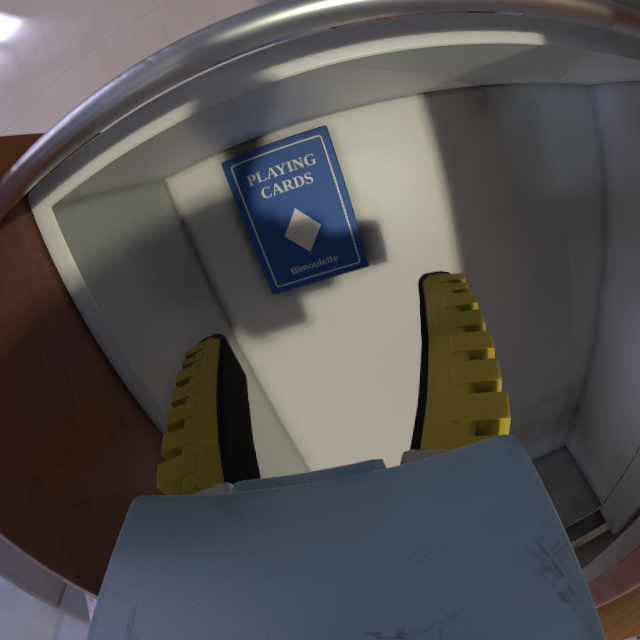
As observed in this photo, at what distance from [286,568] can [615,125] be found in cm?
31.4

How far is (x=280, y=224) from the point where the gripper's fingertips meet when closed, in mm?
84

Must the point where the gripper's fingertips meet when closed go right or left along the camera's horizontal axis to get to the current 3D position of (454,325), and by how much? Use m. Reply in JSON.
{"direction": "right", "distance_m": 0.038}

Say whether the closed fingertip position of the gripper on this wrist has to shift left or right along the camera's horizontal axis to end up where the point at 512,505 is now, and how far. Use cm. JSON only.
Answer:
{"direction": "right", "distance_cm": 2.4}

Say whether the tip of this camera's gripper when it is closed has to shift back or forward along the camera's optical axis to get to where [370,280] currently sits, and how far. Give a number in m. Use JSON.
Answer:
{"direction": "forward", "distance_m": 0.085}

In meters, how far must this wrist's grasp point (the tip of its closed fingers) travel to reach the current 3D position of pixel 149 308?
0.089

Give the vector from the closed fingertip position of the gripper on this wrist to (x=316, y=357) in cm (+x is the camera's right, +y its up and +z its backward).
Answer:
(-0.5, -2.3, -11.6)

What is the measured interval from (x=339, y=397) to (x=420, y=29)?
10.36 inches

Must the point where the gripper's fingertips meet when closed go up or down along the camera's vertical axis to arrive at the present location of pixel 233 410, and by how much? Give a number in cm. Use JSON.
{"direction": "down", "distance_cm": 2.5}

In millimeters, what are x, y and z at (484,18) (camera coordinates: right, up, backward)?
(53, 98, -61)

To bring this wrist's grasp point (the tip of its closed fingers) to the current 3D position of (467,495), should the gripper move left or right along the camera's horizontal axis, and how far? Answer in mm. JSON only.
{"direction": "right", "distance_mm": 19}

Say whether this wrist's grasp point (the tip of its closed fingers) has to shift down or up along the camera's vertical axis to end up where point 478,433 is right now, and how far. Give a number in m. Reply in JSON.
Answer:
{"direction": "down", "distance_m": 0.018}

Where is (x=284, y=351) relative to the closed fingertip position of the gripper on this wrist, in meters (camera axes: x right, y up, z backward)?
(-0.031, -0.018, -0.113)

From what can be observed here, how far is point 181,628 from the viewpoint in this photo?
0.028 meters

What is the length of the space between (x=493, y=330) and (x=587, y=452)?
25.1cm

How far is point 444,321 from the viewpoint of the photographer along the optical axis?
0.312 feet

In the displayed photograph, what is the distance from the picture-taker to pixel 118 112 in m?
0.052

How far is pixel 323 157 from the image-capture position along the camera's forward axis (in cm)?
16.9

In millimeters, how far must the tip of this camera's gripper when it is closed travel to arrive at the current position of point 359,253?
77

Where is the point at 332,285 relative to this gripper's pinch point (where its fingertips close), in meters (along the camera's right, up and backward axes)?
(0.006, 0.031, -0.087)
